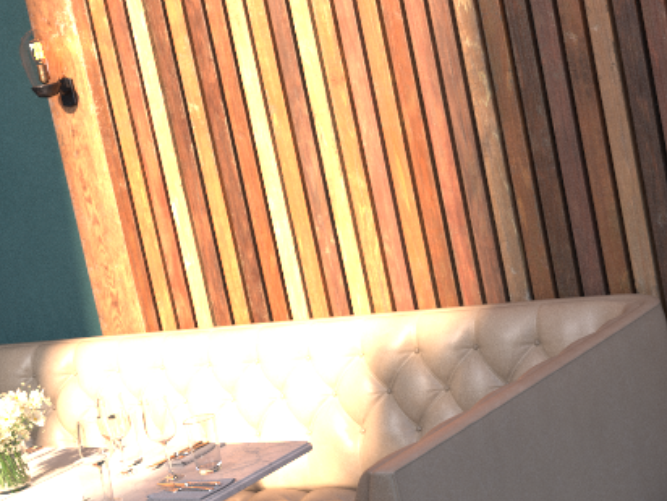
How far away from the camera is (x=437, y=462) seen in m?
3.25

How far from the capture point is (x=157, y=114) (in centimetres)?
566

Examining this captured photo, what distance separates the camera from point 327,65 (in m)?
5.13

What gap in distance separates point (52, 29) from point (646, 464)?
311 cm

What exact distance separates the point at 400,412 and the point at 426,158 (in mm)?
882

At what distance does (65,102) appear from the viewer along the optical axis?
5935 mm

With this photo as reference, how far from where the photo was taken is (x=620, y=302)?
14.6 ft

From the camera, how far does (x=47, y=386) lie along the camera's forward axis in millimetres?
6004

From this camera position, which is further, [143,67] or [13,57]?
[13,57]

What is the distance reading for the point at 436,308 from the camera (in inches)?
196

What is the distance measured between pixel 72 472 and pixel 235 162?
144 centimetres

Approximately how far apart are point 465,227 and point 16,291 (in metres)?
2.37

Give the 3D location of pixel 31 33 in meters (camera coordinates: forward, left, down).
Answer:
(5.78, 1.17, -0.85)

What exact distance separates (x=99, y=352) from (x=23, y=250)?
0.77 m

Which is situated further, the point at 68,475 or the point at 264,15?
the point at 264,15

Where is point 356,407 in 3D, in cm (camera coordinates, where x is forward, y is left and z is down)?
(503, -8, 55)

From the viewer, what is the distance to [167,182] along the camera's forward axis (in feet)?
18.7

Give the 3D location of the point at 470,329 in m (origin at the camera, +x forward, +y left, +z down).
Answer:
(4.80, -0.46, 0.27)

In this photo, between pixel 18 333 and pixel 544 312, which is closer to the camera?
pixel 544 312

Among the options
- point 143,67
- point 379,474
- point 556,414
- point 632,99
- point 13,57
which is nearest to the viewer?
point 379,474

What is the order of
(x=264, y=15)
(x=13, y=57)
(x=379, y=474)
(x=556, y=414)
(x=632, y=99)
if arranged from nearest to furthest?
(x=379, y=474) → (x=556, y=414) → (x=632, y=99) → (x=264, y=15) → (x=13, y=57)

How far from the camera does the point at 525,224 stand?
4796 mm

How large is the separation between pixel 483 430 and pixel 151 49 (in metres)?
2.71
